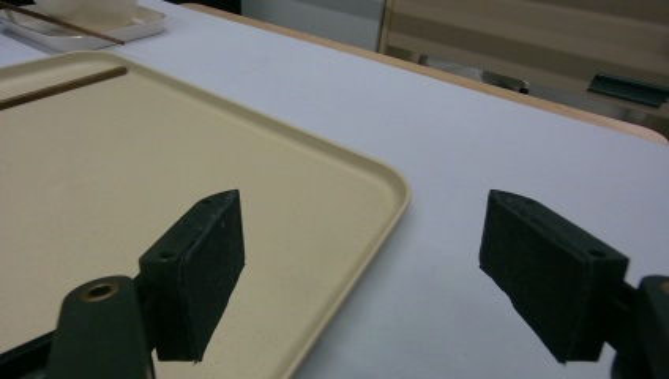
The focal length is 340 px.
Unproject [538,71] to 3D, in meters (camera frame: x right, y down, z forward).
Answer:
(0.759, -0.435, 1.262)

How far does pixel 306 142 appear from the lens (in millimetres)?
270

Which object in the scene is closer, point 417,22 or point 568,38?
point 568,38

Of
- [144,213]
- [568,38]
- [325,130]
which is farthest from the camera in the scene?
[568,38]

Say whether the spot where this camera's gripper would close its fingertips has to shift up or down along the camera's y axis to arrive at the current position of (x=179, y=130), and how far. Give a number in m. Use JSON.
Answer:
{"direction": "up", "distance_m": 0.054}

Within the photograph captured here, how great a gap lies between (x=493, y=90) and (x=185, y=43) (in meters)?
0.410

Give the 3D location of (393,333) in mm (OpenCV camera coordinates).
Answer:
(28, 68, 162)

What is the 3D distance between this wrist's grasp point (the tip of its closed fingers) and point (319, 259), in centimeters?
8.5

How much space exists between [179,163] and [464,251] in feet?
0.659

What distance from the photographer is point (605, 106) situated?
122.6cm

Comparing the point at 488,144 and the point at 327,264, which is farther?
the point at 488,144

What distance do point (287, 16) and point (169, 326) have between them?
1773 millimetres

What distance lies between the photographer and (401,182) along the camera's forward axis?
0.231 m

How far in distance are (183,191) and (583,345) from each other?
215 mm

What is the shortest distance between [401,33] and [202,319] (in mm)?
1557

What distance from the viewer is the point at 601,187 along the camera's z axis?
27.0cm

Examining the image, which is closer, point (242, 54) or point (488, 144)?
point (488, 144)

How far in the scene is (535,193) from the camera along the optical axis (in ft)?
0.841

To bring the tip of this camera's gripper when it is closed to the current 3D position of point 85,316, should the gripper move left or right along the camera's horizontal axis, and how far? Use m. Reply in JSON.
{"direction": "left", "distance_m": 0.049}

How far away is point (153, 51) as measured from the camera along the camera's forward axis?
1.347 feet

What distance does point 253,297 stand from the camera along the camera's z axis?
168 mm

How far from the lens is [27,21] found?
445 millimetres

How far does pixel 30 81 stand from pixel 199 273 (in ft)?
1.237

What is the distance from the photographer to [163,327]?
0.067 m

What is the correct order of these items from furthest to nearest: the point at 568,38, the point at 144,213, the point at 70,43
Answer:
the point at 568,38
the point at 70,43
the point at 144,213

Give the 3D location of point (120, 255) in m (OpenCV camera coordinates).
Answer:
(-0.113, 0.035, 0.181)

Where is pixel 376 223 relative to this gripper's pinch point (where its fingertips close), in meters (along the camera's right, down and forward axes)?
(0.018, 0.015, 0.101)
